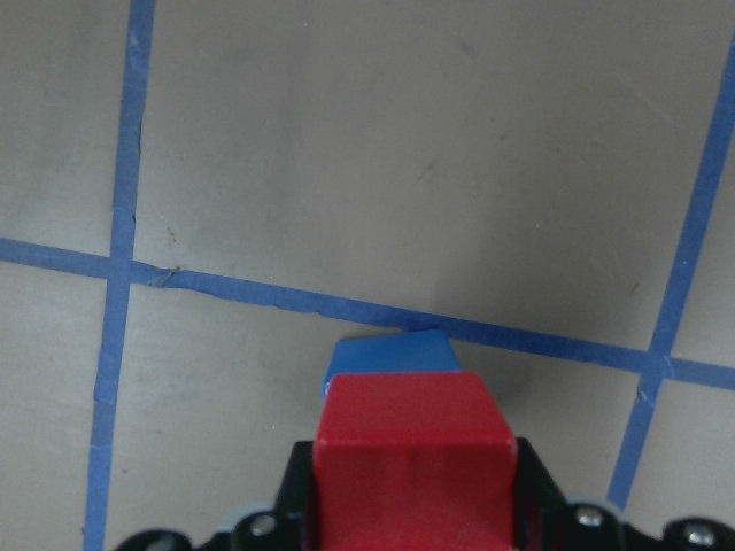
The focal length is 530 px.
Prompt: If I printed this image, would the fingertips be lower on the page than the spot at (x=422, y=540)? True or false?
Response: False.

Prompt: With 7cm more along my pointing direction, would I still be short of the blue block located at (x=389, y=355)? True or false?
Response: False

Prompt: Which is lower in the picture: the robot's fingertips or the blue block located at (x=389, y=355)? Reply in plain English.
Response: In the picture, the robot's fingertips appear lower than the blue block located at (x=389, y=355).

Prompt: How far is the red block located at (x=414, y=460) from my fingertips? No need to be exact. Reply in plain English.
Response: 4cm from the fingertips.

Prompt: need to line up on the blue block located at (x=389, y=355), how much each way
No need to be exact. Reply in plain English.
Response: Correction is 0cm left and 2cm up.

